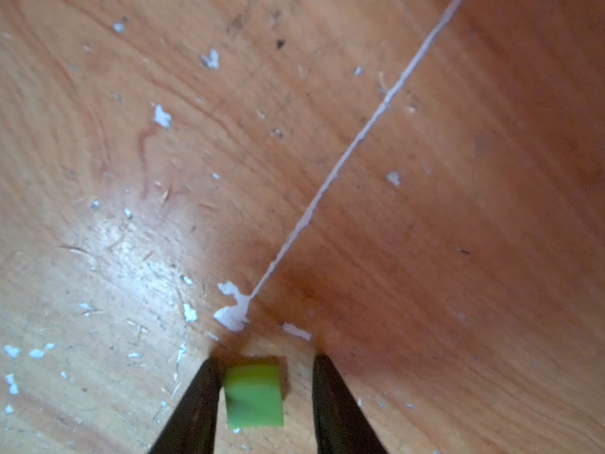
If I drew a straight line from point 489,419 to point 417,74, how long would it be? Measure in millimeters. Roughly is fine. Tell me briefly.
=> Approximately 116 millimeters.
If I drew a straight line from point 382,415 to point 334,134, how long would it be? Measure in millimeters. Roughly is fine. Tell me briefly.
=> Approximately 96 millimeters.
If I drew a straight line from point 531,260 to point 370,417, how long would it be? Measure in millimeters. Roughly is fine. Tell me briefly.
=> Approximately 72 millimeters.
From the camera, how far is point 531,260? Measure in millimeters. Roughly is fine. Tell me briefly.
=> 96 millimeters from the camera.
